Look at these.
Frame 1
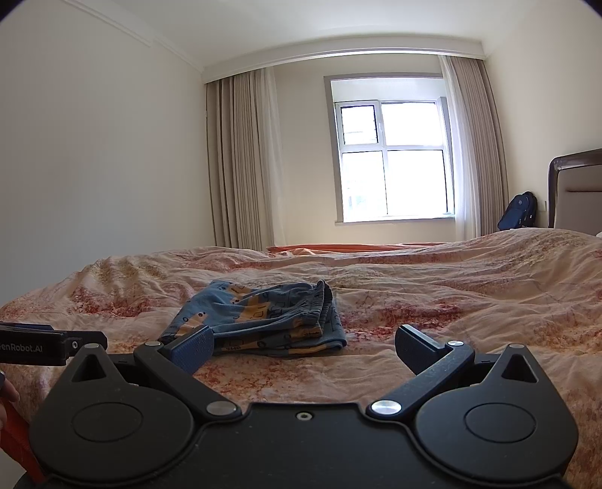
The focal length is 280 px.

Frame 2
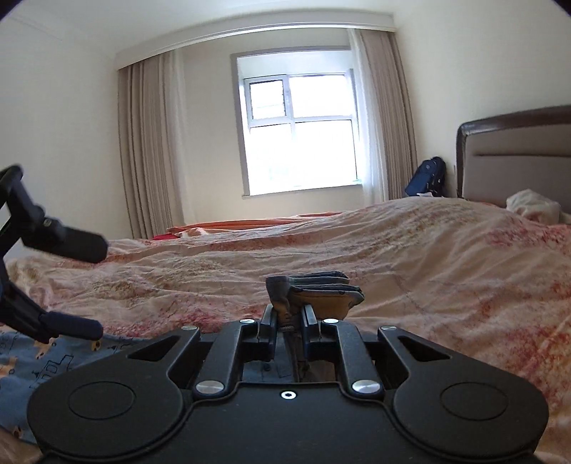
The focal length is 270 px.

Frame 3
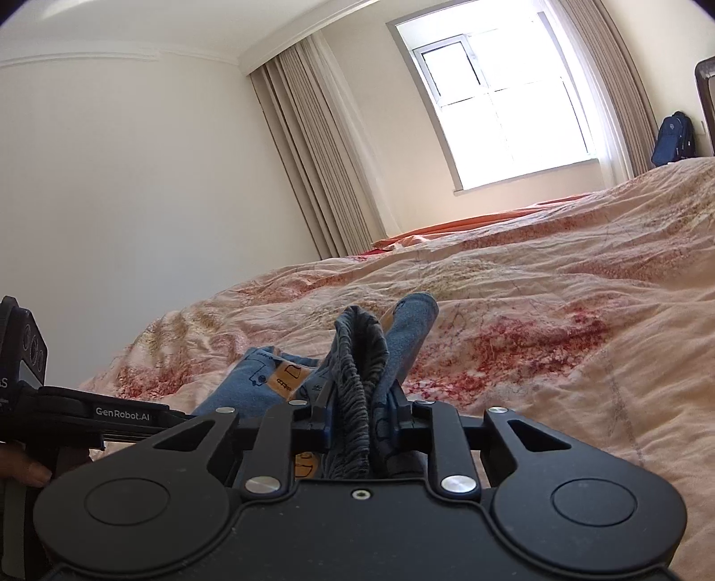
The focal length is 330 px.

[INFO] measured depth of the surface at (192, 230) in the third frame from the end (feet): 8.4
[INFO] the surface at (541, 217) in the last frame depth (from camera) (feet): 1.8
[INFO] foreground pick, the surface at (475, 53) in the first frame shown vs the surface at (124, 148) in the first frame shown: surface at (124, 148) in the first frame shown
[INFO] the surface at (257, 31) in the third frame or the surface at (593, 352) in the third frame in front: surface at (593, 352) in the third frame
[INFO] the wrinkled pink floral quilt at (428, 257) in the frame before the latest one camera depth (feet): 1.1
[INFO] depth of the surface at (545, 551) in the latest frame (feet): 0.1
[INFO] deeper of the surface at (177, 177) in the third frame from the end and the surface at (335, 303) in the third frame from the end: surface at (177, 177) in the third frame from the end
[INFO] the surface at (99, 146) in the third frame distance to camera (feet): 4.1
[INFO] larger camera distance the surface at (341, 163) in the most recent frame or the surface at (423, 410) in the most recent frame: surface at (341, 163) in the most recent frame
